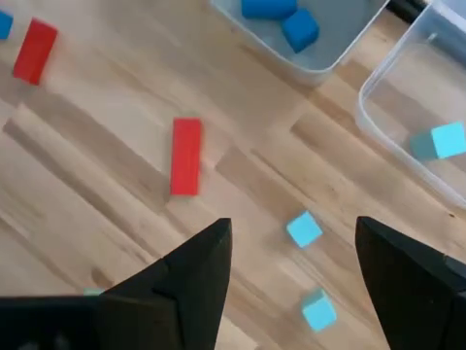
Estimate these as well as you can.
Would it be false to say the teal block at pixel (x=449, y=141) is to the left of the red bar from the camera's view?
Yes.
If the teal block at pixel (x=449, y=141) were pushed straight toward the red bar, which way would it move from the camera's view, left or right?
Left.
